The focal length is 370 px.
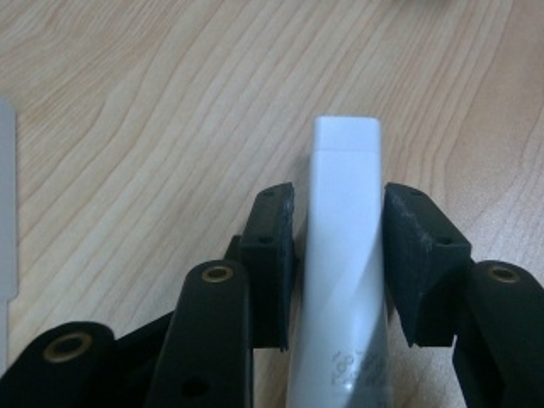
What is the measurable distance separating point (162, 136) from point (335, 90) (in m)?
0.063

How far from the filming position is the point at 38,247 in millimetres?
119

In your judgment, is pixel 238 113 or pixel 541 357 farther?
pixel 238 113

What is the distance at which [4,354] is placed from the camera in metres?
0.107

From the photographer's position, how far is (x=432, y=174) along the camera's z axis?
0.115 meters

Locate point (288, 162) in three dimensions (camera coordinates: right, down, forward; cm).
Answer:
(0.6, -1.4, 12.1)

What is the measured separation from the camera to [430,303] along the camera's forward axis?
0.069 metres

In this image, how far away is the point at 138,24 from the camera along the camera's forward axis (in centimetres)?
15.4

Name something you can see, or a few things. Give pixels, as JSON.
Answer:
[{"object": "small white stick", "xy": [344, 255]}]

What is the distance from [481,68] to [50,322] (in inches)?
6.47

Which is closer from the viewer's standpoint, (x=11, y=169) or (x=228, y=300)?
(x=228, y=300)

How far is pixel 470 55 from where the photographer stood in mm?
132

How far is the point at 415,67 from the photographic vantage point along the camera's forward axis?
132 millimetres

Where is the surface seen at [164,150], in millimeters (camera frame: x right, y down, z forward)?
(-36, -18, 128)

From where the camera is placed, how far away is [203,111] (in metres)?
0.133

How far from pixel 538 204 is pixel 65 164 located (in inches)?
6.08

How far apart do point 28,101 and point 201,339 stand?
132mm

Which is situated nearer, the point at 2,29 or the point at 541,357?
the point at 541,357
